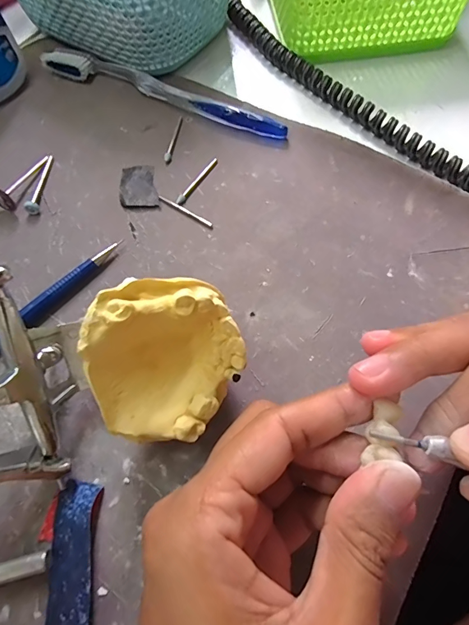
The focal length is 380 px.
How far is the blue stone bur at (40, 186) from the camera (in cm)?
23.5
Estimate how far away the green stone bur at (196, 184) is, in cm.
23.4
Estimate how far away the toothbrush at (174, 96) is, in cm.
26.3
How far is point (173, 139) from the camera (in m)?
0.247
